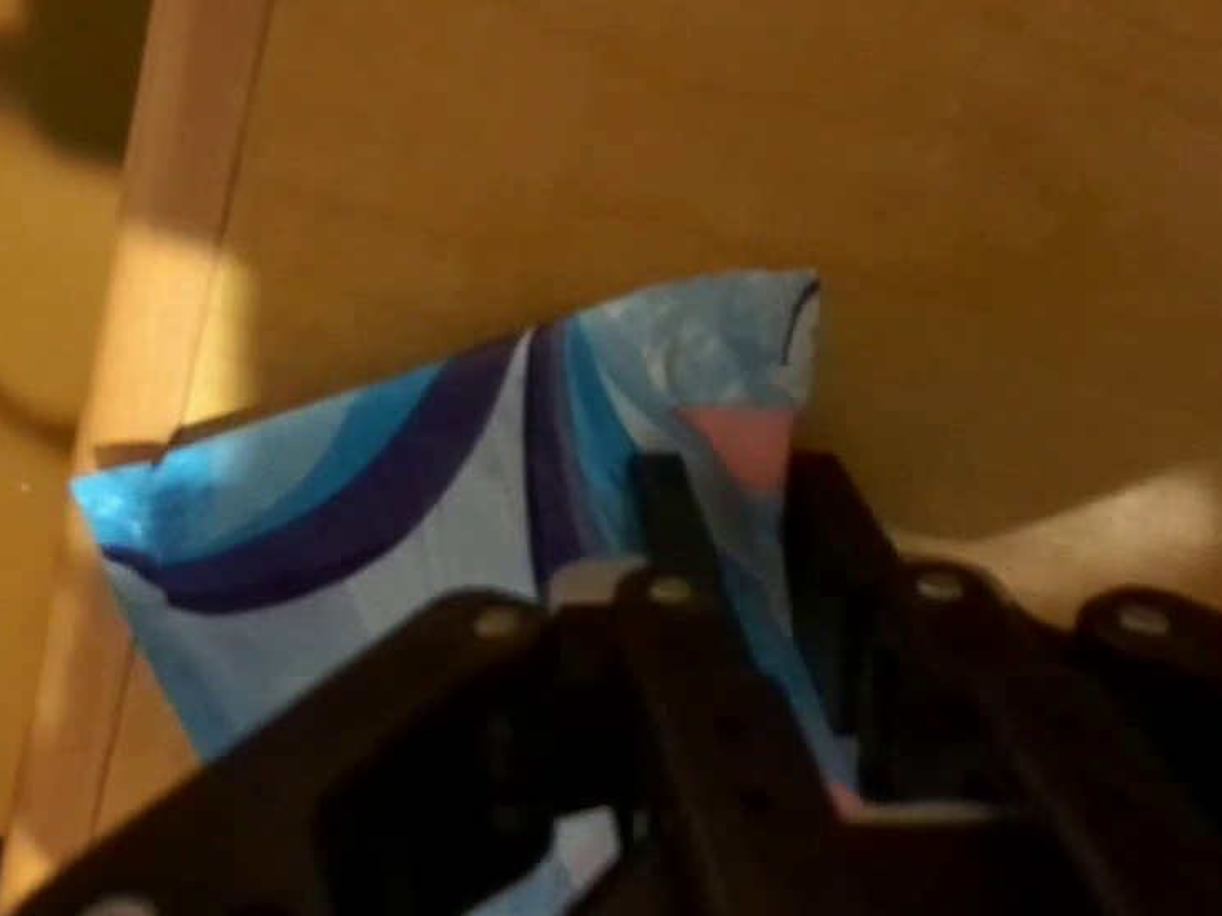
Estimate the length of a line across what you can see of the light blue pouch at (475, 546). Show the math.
Physical size ≈ 10.2 cm
Edge pixels: (108, 571), (779, 527)
Size in the image = √((779 - 108)² + (571 - 527)²) = 672 px
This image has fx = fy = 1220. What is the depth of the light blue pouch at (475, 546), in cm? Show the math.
Distance = focal length · physical size / size in the image = 1220 · 10.2 / 672 = 18.5 cm
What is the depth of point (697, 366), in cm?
16.2
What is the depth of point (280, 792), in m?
0.10
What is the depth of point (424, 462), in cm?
17.3
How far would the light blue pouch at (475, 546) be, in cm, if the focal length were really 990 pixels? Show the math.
Distance = focal length · physical size / size in the image = 990 · 10.2 / 672 = 15.0 cm
